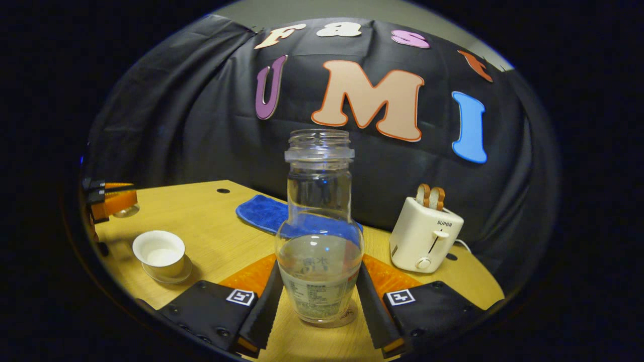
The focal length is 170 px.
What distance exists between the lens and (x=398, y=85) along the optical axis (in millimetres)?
430

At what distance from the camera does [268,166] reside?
66.6 cm

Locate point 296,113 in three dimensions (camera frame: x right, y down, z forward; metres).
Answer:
(-0.101, -0.320, 0.568)

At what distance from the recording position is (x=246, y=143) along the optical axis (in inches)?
27.33

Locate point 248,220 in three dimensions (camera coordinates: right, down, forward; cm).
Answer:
(-19.6, 10.7, 38.9)

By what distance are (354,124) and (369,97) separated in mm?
132

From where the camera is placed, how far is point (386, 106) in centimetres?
46.2

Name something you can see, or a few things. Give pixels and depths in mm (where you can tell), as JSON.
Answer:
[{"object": "tabletop", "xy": [211, 225], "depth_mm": 328}, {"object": "upright glass water bottle", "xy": [318, 242]}, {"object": "open teacup", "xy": [159, 253]}]

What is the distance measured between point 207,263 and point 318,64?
2.707 ft

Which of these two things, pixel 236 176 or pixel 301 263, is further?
pixel 236 176

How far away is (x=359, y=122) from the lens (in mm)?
501

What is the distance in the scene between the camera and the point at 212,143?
0.75m

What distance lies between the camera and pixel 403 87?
16.71 inches

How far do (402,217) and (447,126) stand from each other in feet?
1.31

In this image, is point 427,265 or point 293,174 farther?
point 427,265

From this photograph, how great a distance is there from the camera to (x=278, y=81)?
498mm

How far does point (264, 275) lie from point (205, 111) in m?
1.06

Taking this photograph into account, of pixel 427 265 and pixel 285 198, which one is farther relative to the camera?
pixel 285 198
